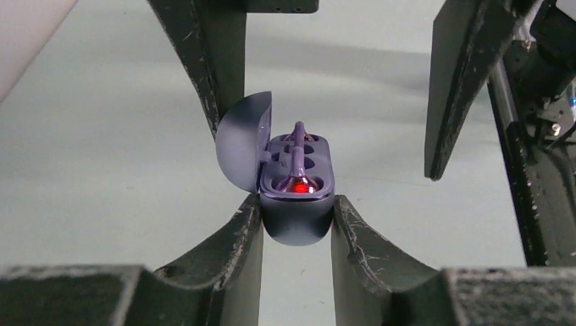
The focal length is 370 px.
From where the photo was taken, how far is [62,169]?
0.475 meters

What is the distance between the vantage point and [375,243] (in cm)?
9.2

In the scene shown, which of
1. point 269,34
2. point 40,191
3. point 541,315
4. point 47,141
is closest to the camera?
point 541,315

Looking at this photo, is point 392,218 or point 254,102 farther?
point 392,218

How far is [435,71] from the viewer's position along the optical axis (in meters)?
0.153

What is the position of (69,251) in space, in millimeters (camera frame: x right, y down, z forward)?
(-242, 99, 416)

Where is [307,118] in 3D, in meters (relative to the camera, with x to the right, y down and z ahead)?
(0.028, -0.062, 0.505)

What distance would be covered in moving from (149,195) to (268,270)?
0.408 m

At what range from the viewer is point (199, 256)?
0.273 feet

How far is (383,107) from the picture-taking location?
0.511 m

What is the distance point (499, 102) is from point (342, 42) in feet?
0.835

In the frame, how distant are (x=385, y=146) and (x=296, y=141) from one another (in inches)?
14.03

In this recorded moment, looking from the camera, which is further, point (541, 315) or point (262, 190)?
point (262, 190)

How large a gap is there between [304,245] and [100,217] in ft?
1.349

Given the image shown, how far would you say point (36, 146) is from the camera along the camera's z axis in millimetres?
496

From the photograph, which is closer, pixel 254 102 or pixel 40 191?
pixel 254 102

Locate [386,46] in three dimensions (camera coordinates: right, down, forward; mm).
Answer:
(160, -188, 579)

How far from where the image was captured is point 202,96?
15.1cm

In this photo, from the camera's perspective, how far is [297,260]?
4.33 inches

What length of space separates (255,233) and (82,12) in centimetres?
70.8

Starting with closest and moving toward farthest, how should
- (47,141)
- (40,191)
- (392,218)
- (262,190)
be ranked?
(262,190) < (392,218) < (40,191) < (47,141)

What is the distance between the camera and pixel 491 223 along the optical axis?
1.357 ft

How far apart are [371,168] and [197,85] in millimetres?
343
